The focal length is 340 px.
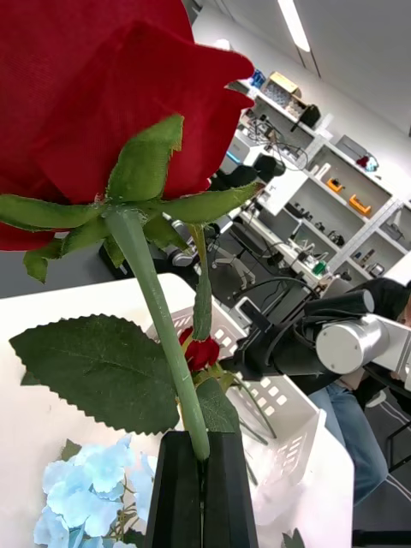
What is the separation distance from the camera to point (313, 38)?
476.2cm

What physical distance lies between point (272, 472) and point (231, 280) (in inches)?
118.04

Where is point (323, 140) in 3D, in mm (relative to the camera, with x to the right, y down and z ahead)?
(1933, -2160, 5398)

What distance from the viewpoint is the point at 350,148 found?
17.382 ft

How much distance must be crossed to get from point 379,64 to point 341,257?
2639 millimetres

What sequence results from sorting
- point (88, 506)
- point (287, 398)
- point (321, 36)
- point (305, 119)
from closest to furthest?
1. point (88, 506)
2. point (287, 398)
3. point (321, 36)
4. point (305, 119)

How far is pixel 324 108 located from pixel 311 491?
613.1 cm

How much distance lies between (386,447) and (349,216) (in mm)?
3501

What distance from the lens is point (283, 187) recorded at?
2.808 metres

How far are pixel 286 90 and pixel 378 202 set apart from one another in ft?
8.069

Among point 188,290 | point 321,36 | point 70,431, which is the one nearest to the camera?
point 70,431

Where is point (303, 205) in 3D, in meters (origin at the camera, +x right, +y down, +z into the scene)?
(1.688, -1.157, 5.671)

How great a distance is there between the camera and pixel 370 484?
3.700 ft

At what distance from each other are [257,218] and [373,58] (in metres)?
2.993

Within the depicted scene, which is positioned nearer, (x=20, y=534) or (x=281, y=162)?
(x=20, y=534)

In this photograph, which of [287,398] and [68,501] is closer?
[68,501]

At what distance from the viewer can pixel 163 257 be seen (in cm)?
241.0

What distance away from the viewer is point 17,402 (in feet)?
1.456

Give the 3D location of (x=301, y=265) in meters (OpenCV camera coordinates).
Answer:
(0.795, -0.075, 2.721)

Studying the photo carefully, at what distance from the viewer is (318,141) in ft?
17.848

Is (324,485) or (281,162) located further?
(281,162)

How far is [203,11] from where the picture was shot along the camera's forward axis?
257.83 inches

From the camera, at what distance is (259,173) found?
6.681 feet
